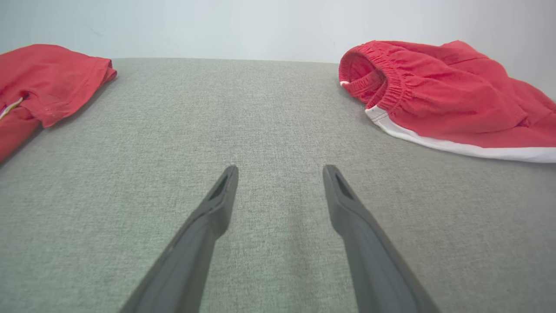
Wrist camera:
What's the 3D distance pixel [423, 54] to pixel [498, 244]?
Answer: The actual distance between pixel [423, 54] and pixel [498, 244] is close to 7.7 in.
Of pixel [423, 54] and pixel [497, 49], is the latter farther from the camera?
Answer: Yes.
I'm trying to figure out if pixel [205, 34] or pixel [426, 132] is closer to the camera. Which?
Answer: Between pixel [205, 34] and pixel [426, 132], the one that comes first in depth is pixel [426, 132].
